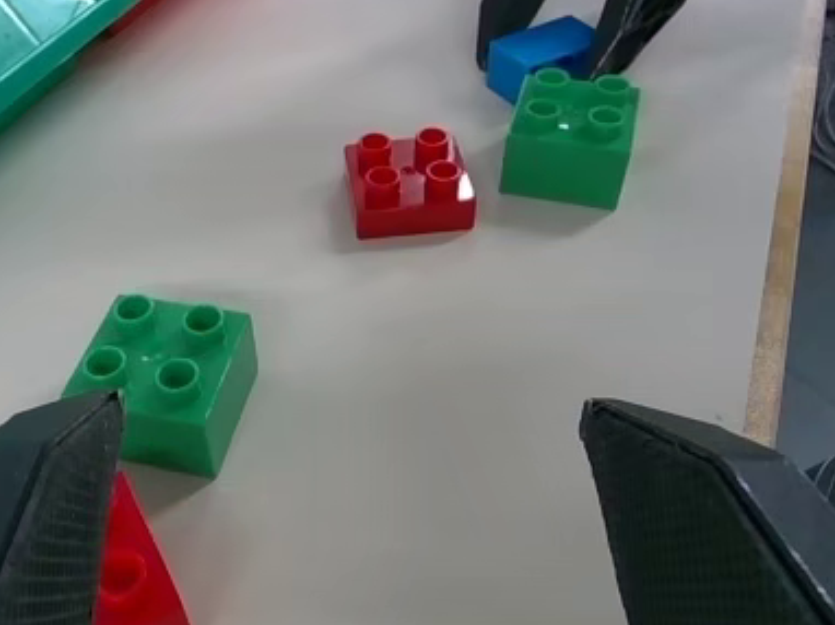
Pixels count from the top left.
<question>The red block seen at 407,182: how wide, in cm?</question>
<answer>3.1 centimeters</answer>
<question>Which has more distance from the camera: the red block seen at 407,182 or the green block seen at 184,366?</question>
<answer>The red block</answer>
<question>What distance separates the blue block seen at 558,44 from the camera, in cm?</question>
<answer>26.4 centimeters</answer>
